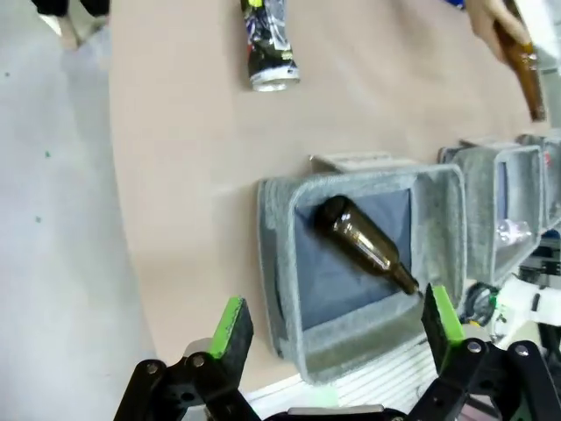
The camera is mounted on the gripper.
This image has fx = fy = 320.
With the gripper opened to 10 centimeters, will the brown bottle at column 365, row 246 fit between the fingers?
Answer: yes
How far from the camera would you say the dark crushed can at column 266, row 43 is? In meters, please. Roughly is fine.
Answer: 0.31
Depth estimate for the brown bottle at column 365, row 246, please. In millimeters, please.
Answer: 367
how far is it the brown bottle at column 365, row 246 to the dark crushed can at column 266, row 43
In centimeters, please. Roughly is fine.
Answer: 26
